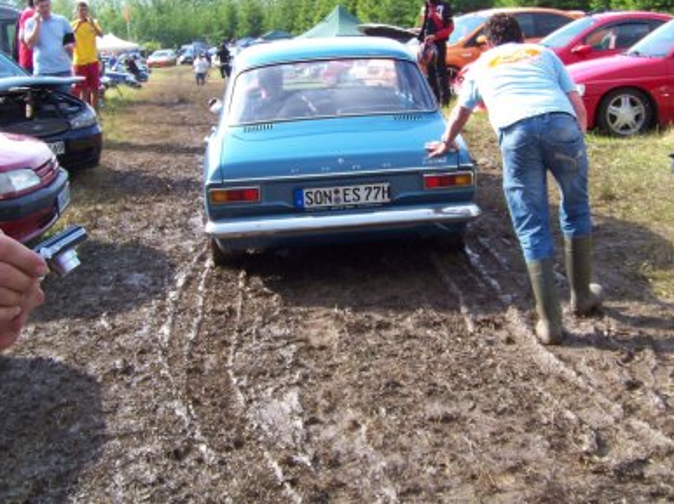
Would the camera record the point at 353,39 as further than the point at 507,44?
Yes

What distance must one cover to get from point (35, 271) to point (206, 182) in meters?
4.95

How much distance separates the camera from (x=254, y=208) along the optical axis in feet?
20.1

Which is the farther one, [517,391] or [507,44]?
[507,44]

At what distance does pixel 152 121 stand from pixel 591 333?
14417mm

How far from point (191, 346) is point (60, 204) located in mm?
2203

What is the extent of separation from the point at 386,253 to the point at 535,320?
1.81 meters

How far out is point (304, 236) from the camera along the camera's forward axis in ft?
20.0

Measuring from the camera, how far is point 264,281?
6.49 m

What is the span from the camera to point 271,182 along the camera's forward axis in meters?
6.07

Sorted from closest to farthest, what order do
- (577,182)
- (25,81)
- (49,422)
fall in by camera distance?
(49,422)
(577,182)
(25,81)

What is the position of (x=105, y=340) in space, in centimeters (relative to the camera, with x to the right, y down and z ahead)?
(-131, 50, 550)

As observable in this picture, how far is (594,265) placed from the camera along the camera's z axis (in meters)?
6.41

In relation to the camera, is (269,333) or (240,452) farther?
(269,333)

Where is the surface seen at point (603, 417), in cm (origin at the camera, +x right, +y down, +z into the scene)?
(115, 71, 408)

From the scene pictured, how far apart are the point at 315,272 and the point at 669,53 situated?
6780 millimetres

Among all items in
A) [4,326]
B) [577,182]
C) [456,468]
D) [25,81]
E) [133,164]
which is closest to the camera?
[4,326]

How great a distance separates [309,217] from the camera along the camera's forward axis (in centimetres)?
609

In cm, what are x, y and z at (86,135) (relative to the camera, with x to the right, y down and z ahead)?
(-263, -123, 1004)

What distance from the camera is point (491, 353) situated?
4916 millimetres

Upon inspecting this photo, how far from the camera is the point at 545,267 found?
5.11m

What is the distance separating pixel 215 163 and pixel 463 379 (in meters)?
2.46

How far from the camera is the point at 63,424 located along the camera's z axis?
14.4 feet
